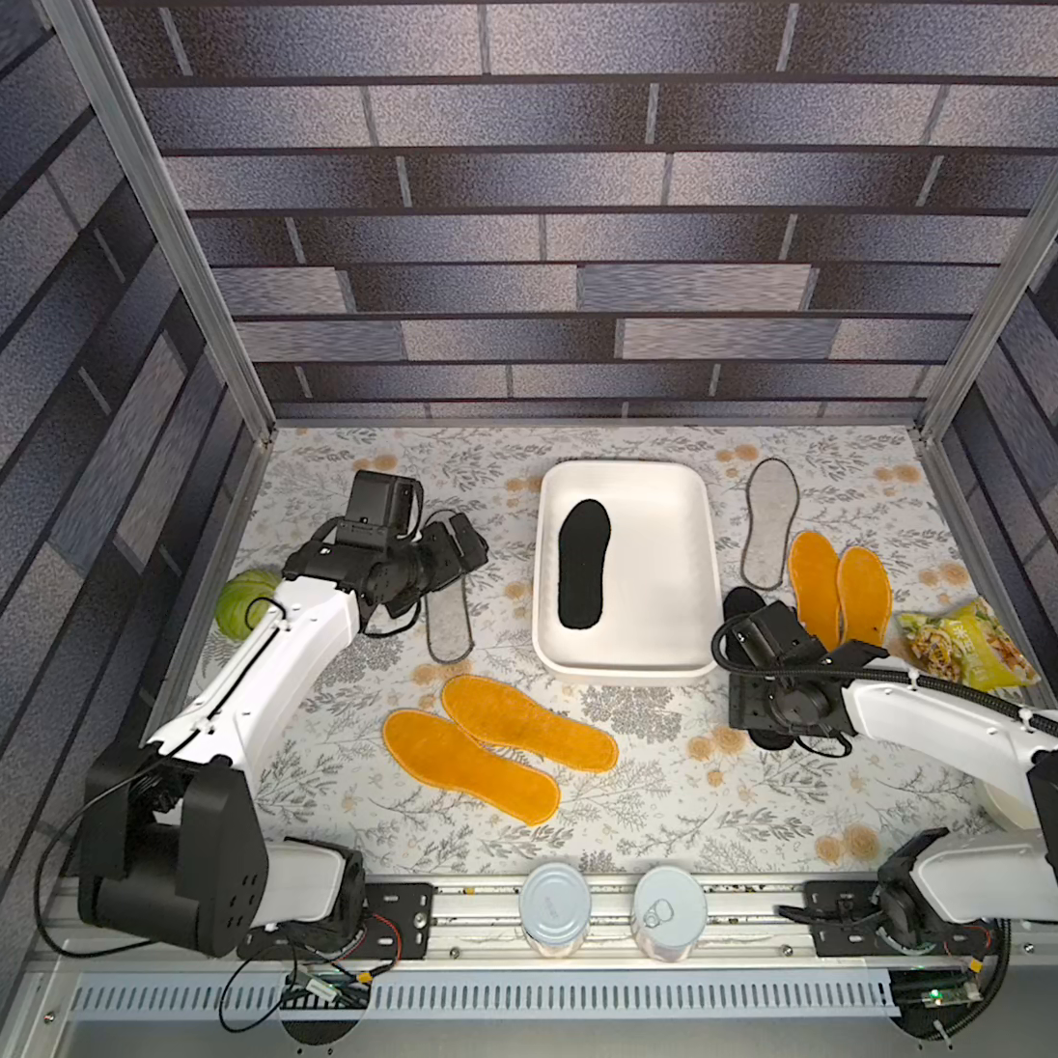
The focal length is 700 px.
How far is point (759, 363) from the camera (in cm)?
119.5
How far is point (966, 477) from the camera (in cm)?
118.5
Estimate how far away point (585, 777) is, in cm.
85.4
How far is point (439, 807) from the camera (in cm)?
83.5
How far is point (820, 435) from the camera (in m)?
1.223
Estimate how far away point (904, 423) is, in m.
1.250
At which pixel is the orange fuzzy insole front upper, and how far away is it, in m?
(487, 711), 0.901 m
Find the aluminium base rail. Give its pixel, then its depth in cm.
(844, 959), 73.3 cm
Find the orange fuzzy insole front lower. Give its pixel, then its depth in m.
(428, 748), 0.872 m
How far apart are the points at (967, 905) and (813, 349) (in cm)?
82.4
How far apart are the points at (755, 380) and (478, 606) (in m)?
0.617
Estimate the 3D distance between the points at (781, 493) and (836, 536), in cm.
10.8
